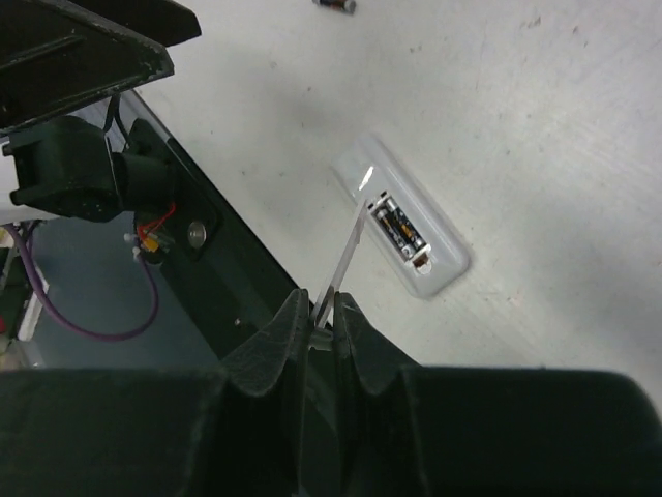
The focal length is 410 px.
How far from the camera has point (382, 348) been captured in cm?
8.9

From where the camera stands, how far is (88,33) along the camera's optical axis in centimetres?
16.8

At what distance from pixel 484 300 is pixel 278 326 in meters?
0.21

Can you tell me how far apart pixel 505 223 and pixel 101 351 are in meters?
0.58

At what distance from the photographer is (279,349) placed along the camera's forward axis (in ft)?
0.29

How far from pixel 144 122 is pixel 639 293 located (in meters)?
0.52

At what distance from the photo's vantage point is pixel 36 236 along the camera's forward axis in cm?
70.8

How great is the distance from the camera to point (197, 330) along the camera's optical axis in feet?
1.51

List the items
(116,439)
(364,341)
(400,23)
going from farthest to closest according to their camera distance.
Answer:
(400,23) → (364,341) → (116,439)

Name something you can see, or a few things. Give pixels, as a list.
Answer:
- loose battery [337, 4]
- thin white battery cover [347, 258]

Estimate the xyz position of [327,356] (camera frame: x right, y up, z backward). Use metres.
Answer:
(-0.001, -0.096, -0.358)

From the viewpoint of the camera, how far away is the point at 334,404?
353 mm

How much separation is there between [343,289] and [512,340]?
0.446 feet

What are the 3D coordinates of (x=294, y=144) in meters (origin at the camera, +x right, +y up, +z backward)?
(-0.032, 0.094, -0.372)

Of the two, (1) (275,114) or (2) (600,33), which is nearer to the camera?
(2) (600,33)

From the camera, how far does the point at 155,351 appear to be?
0.51m

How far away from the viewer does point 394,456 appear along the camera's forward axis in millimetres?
38

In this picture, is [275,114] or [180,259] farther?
[180,259]
